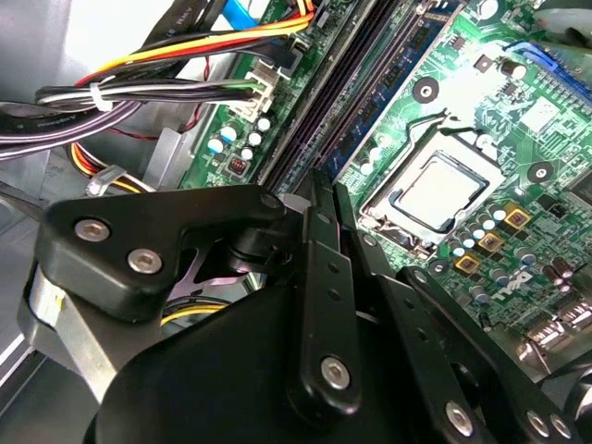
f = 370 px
I want the one farther from the camera, the point at column 121, row 93 or the point at column 448, row 259.
Answer:
the point at column 448, row 259
How far from the point at column 121, row 93 is the point at column 498, row 142?
Answer:
0.168 m
Tell me how far into the scene the point at column 413, row 259 sits, measured from the camera.
Answer:
0.218 m
